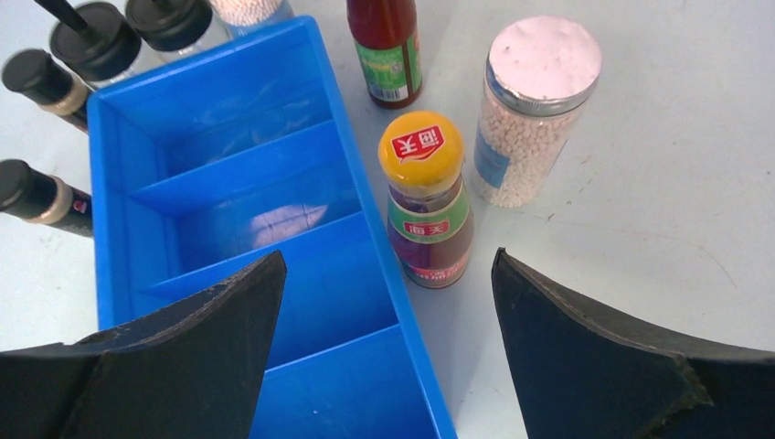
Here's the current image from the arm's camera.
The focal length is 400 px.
Query: Give the lateral move that would center the gripper on the bead-filled jar at (535, 119). I need it in centimeters. A rough figure will do. Don't use digits.
Result: Eight centimetres to the right.
Query: What is the projected distance from the fingertips to the bead-filled jar at (535, 119) along the approach direction? I need it in centimeters. A rough figure will do. Don't use digits.
Result: Nine centimetres.
